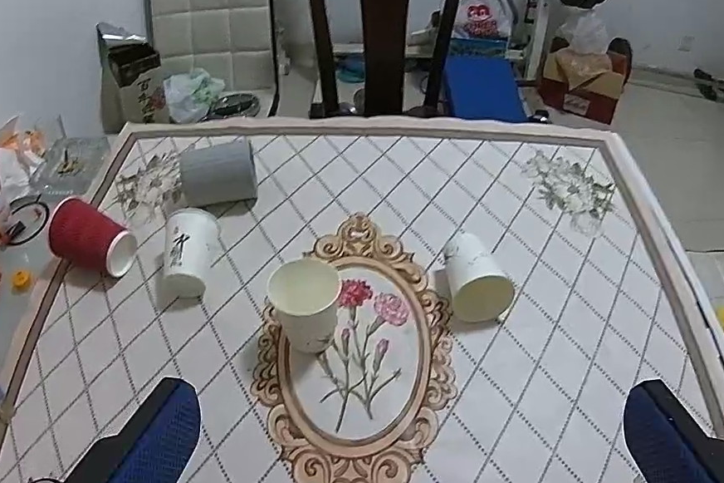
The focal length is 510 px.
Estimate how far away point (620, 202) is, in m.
0.76
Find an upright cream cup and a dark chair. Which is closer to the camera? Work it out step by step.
Upright cream cup: pixel (305, 304), depth ≈ 49.0 cm
Dark chair: pixel (386, 22), depth ≈ 133.1 cm
Depths: 49.0 < 133.1
Answer: upright cream cup
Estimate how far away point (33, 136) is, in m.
0.73
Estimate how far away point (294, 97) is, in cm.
227.1
